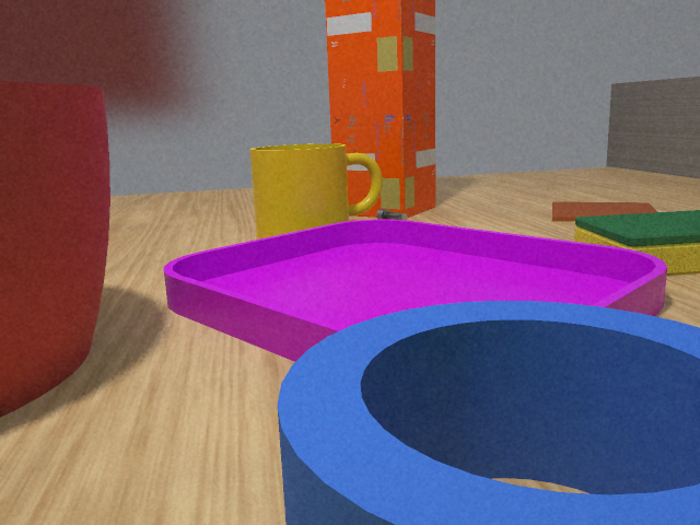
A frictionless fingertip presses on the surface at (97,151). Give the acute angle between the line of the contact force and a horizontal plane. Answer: 4°
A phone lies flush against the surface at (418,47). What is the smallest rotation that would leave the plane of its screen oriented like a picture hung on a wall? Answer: 0°
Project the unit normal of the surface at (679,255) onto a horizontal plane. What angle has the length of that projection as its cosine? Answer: 0°
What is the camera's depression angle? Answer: 14°
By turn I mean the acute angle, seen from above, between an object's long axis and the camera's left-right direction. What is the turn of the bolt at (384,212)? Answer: 47°
